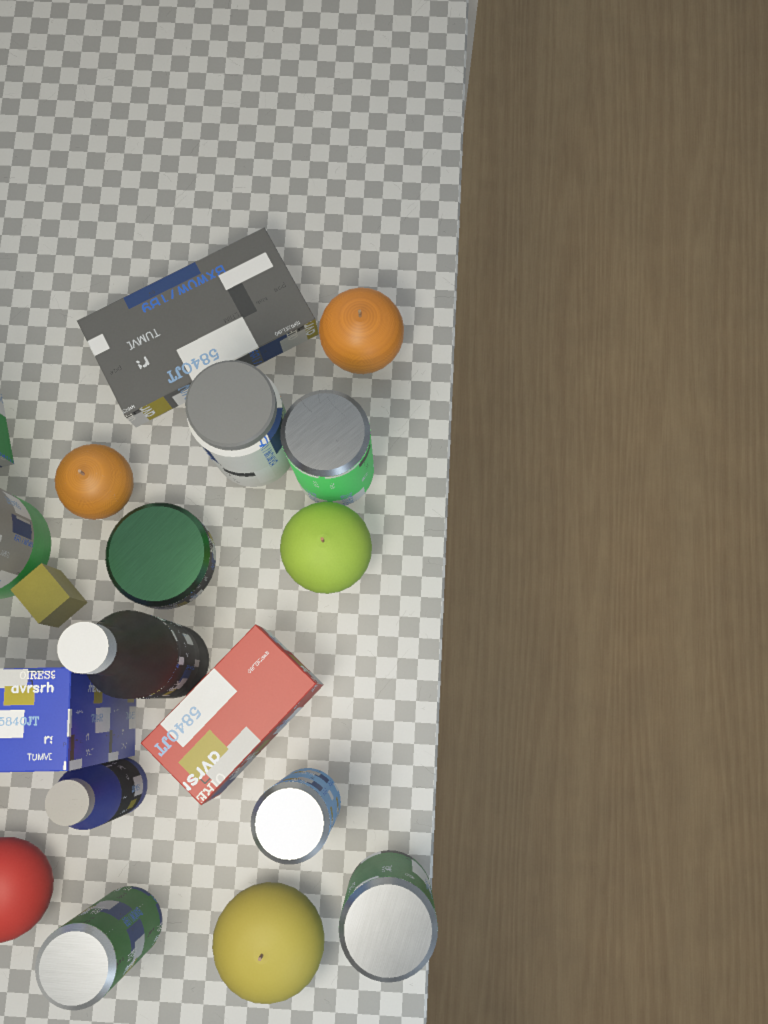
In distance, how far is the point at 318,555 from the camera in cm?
73.8

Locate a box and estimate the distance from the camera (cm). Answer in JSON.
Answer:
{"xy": [60, 721], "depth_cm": 62.2}

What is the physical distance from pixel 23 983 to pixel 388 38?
2.851 ft

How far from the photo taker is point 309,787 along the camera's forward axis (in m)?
0.644

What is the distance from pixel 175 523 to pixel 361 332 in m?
0.215

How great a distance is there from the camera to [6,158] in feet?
2.881

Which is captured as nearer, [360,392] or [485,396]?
[360,392]

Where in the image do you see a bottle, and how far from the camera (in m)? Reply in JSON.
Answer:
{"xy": [135, 655], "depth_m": 0.617}

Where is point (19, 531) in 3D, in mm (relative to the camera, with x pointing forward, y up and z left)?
(742, -15, 281)

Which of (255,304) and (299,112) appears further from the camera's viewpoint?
(299,112)

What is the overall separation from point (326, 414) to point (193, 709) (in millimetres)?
238

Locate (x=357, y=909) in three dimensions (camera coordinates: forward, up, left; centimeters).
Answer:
(63.7, -26.4, 1.8)

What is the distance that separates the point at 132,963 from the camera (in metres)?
0.671

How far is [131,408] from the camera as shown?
0.794 m

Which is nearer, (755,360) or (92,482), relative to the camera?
(92,482)

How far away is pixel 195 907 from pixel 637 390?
1.046m

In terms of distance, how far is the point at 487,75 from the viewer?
1602 millimetres

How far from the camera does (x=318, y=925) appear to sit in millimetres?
705

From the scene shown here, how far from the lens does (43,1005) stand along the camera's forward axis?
0.742m
